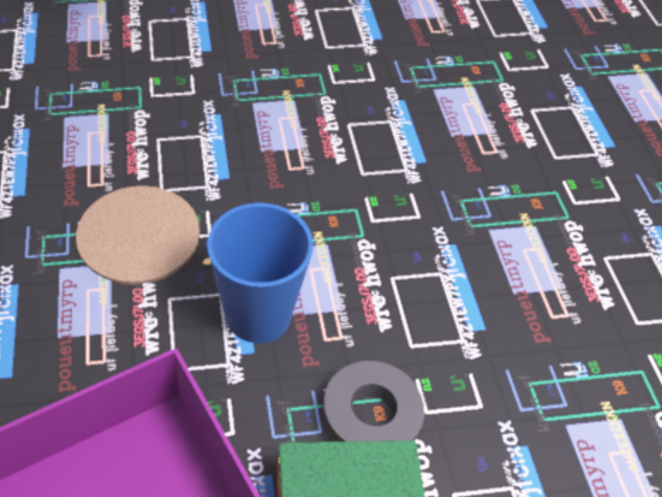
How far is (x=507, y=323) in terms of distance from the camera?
0.64 m

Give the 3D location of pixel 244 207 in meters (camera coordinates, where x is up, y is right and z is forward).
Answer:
(0.029, -0.062, 0.567)

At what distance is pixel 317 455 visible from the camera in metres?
0.51

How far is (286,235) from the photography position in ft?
1.91

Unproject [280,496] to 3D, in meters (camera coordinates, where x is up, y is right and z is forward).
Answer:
(-0.153, -0.031, 0.501)

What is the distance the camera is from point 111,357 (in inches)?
22.96

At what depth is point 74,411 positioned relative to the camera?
1.657 feet

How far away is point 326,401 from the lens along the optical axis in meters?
0.56

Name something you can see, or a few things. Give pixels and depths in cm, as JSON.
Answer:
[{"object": "cup", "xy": [259, 258], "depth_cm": 60.5}, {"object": "coaster", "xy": [137, 235], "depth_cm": 64.9}]

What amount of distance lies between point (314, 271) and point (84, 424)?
0.22 metres

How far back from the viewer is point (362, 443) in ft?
1.70

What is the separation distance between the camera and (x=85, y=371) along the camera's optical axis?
0.57 metres
